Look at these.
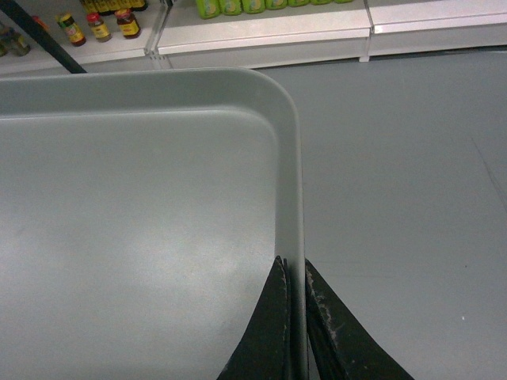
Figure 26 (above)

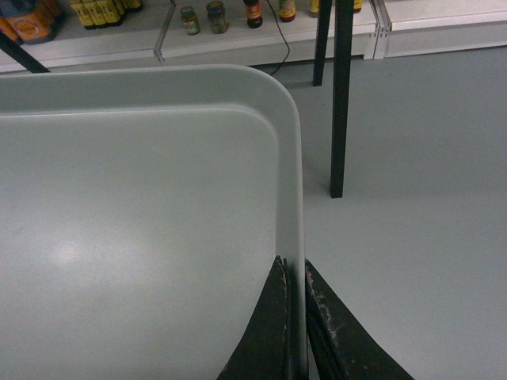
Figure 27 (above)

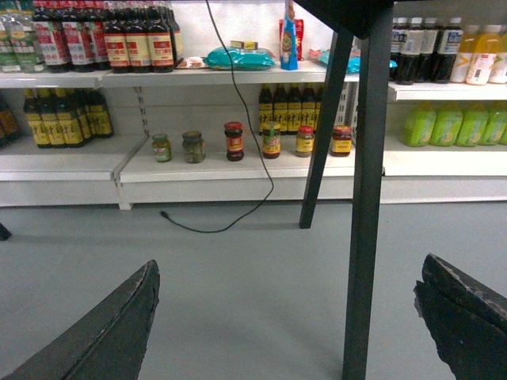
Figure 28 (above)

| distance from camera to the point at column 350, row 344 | 63.4 centimetres. |
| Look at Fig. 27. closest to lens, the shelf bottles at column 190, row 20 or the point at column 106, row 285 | The point at column 106, row 285. |
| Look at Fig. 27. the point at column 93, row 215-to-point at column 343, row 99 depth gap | 73.4 centimetres. |
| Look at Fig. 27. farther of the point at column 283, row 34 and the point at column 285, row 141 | The point at column 283, row 34. |
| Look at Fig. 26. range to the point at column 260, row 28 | 132.1 centimetres. |
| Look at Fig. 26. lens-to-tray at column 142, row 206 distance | 12.2 centimetres. |
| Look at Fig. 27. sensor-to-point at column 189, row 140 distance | 13.3 centimetres. |
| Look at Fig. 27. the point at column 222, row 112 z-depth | 13.8 centimetres. |
